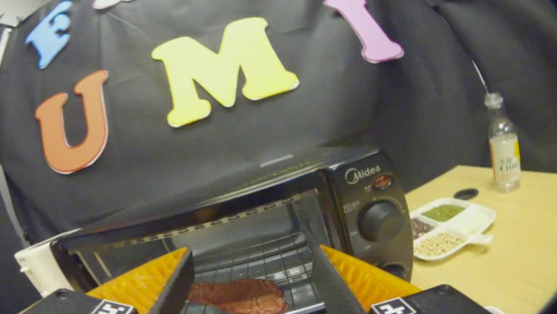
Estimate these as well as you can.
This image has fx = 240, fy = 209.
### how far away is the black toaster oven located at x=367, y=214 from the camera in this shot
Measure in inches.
6.5 in

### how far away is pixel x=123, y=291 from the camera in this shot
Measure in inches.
2.9 in

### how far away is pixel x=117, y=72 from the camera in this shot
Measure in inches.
21.7 in

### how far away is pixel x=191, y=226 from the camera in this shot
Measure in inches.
6.4 in

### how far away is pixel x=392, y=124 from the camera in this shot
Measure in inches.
24.6 in

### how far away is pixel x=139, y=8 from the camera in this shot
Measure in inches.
22.6 in

